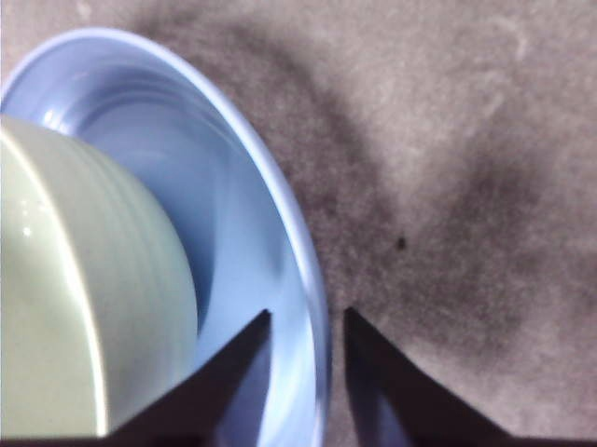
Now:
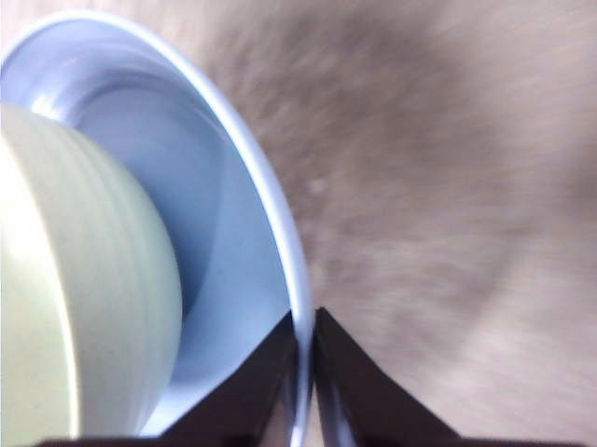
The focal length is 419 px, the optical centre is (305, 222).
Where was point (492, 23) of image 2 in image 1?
out of view
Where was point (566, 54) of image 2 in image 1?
out of view
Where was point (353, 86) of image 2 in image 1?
out of view
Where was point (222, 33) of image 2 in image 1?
out of view
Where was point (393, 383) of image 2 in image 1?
on the gripper
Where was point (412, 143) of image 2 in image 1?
out of view
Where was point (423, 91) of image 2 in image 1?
out of view
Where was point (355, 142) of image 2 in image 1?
out of view
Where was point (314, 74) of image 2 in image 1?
out of view
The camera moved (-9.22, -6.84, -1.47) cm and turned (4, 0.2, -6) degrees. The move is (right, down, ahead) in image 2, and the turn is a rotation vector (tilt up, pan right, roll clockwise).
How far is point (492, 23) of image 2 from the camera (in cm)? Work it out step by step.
Same point in image 1: out of view, so can't triangulate
Depth ≈ 16.1 cm
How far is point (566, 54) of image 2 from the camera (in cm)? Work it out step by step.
Same point in image 1: out of view, so can't triangulate
Depth ≈ 14.8 cm
